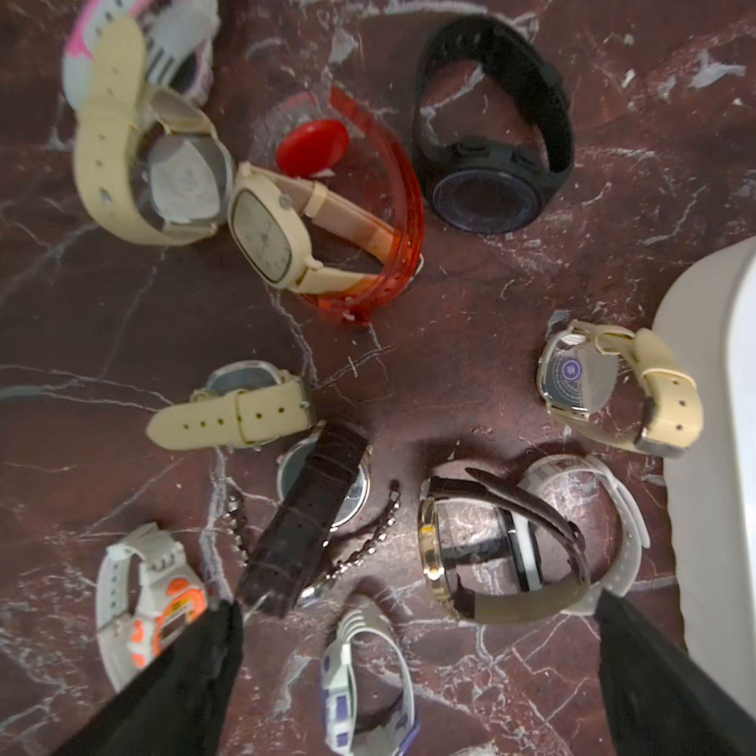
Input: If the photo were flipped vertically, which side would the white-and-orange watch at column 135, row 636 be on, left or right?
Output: left
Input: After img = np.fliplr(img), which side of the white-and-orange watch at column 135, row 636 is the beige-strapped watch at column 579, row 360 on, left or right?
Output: left
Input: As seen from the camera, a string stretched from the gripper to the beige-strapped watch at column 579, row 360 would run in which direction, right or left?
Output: right
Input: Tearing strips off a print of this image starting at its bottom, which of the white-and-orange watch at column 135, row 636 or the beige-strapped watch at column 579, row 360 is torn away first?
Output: the white-and-orange watch
